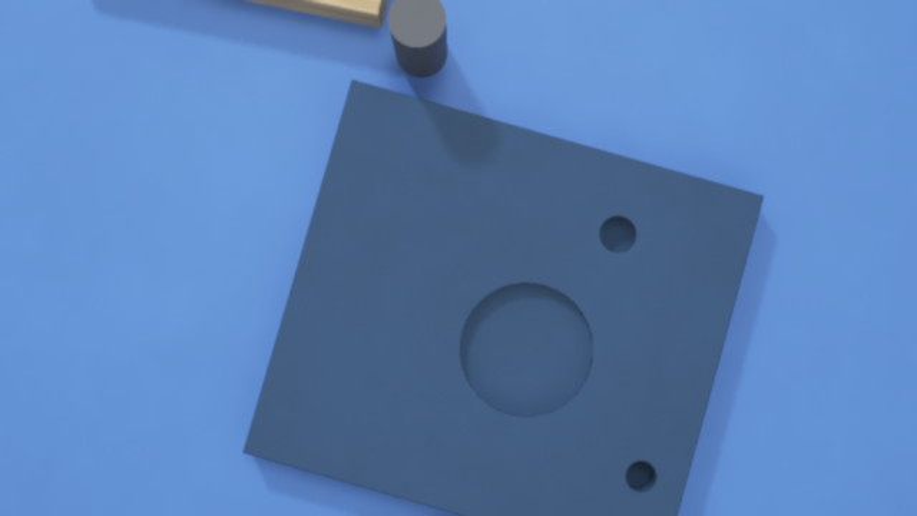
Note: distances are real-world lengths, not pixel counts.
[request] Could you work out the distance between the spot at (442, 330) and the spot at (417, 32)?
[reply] 103 millimeters
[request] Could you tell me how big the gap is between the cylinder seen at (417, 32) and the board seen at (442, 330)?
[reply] 10 millimeters
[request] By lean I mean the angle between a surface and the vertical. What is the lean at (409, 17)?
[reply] 90 degrees
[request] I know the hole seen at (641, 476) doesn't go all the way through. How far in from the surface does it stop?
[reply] 12 millimeters
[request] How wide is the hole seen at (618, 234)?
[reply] 13 millimeters
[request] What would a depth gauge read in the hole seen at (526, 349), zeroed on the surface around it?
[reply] 5 millimeters
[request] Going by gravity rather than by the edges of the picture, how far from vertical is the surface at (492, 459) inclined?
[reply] 90 degrees
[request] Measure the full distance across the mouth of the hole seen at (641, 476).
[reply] 11 millimeters
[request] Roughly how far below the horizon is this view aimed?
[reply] 87 degrees
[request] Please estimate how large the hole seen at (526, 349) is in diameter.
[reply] 47 millimeters
